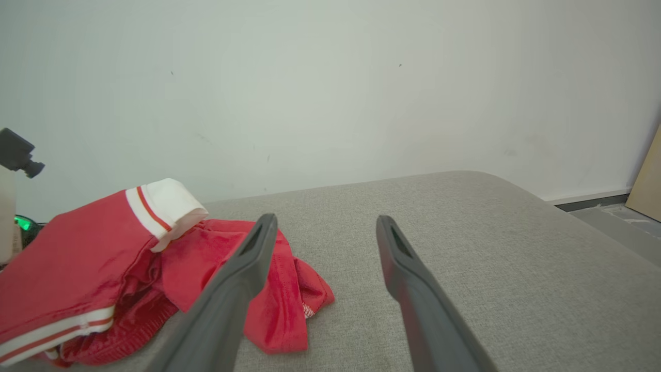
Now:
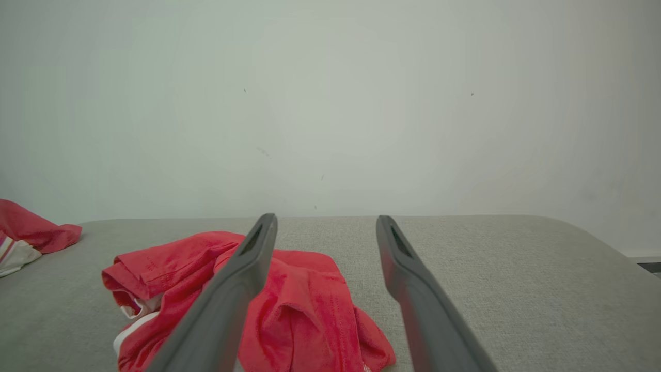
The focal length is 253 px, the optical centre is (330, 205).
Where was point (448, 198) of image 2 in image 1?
[390, 166]
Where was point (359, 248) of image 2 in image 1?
[303, 214]
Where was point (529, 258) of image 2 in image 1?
[451, 203]
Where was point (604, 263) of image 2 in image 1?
[512, 200]
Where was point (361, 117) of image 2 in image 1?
[299, 93]
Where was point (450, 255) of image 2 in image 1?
[384, 209]
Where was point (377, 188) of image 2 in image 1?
[324, 164]
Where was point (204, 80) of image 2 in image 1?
[124, 64]
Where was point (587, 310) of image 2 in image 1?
[495, 237]
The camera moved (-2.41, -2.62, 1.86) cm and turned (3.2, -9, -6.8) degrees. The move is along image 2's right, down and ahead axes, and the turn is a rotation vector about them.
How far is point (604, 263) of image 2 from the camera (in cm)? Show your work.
Match in image 1: (512, 200)
Lens distortion: too large to triangulate
Estimated depth ~ 29.7 cm
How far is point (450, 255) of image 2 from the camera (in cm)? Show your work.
Match in image 1: (384, 209)
Lens distortion: small
With the camera's turn undone = (384, 209) rotated by (-3.2, 9, 6.8) degrees = (426, 233)
Parallax in x = 426 - 450 = -24 px
Pixels from centre = 426 - 330 = 96 px
Depth = (focal length * move right - pixels from centre * move ahead) / parallax = (253 * (-2.41) - 96 * 1.86) / (-24) = (-609.73 - 178.56) / (-24) = -788.29 / (-24) = 32.8 cm
